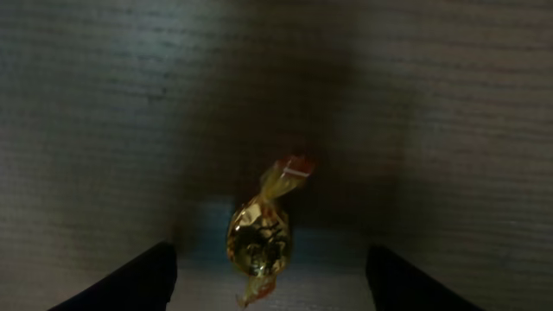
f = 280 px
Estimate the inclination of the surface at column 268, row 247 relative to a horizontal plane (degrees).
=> 8
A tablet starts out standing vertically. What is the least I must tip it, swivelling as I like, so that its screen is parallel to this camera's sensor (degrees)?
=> 70
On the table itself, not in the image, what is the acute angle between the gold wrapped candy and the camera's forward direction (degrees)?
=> 14
